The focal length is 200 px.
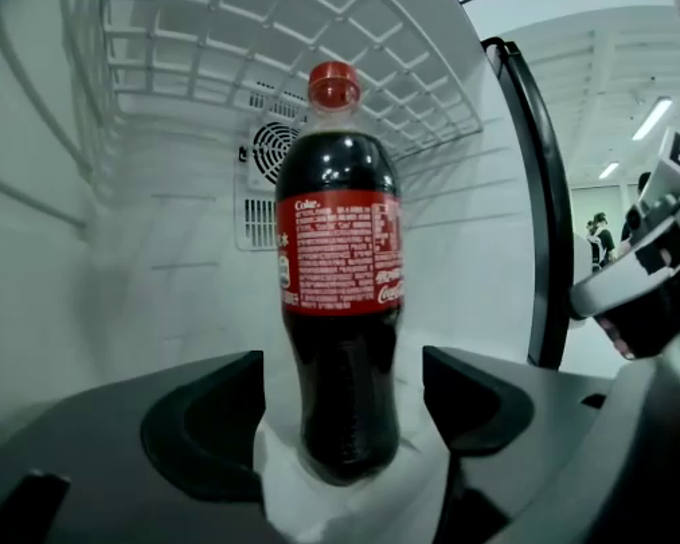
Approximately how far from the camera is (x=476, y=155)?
0.20m

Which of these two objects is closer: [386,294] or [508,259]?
[386,294]

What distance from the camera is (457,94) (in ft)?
0.63

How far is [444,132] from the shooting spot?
0.657 ft

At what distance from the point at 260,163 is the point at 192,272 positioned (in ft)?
0.40

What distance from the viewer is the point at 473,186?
211mm

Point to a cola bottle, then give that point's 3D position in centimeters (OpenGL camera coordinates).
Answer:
(340, 309), at (0.0, -1.4, -7.4)

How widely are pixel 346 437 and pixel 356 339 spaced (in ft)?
0.19

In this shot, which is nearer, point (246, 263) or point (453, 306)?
point (246, 263)

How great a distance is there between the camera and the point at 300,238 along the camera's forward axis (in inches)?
2.97

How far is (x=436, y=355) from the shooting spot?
0.316 feet

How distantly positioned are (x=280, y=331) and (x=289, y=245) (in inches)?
5.94

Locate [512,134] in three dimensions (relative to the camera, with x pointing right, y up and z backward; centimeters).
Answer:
(20.5, 16.1, -16.2)

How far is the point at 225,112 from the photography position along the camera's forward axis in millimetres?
155

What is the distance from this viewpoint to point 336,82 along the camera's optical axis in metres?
0.08

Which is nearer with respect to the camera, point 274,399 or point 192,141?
point 192,141

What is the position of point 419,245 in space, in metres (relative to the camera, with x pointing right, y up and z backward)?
(0.117, 0.039, -0.280)

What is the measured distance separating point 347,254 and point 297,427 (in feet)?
0.71
